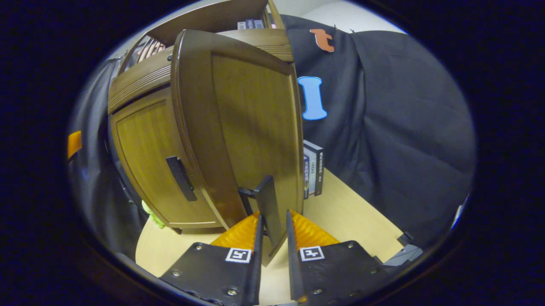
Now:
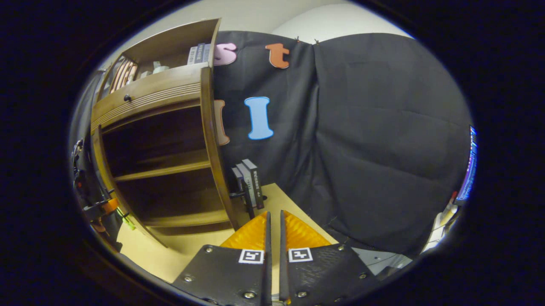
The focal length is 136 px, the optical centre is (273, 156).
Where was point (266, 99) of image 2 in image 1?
[319, 80]
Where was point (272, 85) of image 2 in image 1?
[321, 67]
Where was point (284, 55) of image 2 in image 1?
[328, 40]
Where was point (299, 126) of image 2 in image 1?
[350, 110]
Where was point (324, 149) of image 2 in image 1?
[373, 134]
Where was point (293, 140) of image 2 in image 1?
[344, 123]
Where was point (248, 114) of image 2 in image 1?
[302, 93]
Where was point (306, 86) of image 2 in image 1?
[354, 71]
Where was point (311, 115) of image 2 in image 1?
[360, 99]
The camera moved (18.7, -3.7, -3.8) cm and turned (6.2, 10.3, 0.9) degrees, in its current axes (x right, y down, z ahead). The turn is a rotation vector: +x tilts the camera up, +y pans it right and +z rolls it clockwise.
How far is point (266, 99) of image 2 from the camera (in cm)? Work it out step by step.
Same point in image 1: (319, 80)
Lens distortion: too large to triangulate
Depth ~ 81.9 cm
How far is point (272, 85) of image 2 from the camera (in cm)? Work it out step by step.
Same point in image 1: (321, 67)
Lens distortion: too large to triangulate
Depth ~ 81.1 cm
